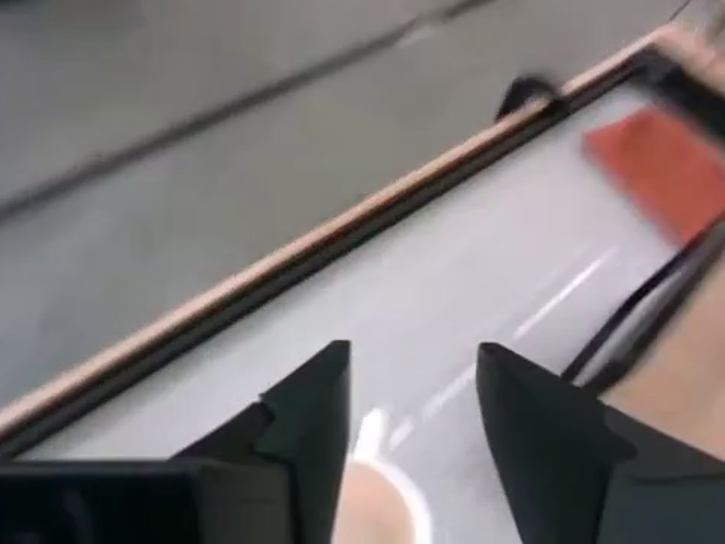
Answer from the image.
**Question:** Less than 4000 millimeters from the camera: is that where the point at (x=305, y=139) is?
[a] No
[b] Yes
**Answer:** [b]

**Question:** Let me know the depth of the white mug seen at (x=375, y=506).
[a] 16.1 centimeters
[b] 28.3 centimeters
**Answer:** [b]

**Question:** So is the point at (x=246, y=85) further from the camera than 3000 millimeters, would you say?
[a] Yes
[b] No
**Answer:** [b]

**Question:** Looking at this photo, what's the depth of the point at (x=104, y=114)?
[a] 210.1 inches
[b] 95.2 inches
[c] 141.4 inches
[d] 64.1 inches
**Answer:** [d]

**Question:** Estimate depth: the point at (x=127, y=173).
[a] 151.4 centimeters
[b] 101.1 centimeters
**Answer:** [a]

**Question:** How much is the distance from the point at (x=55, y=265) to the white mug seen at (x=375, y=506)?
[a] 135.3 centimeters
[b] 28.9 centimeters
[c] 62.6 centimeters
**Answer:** [a]

